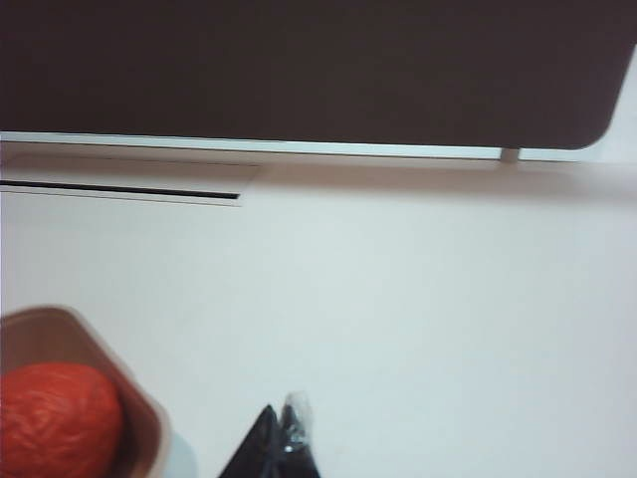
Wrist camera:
(1) Is the orange at x=55, y=418 still farther away than 3 cm along the line the tool tip is pointing? Return a boolean.
Solution: True
(2) I need to line up with the orange at x=55, y=418. How far sideways? (in centimeters) Tell me briefly.
Solution: Estimate: 11.9 cm left.
(3) Please estimate how far the lunchbox at x=139, y=403 lies ahead of the gripper tips along its pointing axis. (in centimeters) Tell me briefly.
Solution: 9.7 cm or so.
(4) Would you say the end effector should go up or down, in its camera view, to point directly at the orange at x=55, y=418? Tell me briefly.
Solution: Down, in the image.
(5) How far across, left or right, is the lunchbox at x=139, y=403 from the jaws? (in centimeters) Tell me briefly.
Solution: Something like 9.2 cm left.
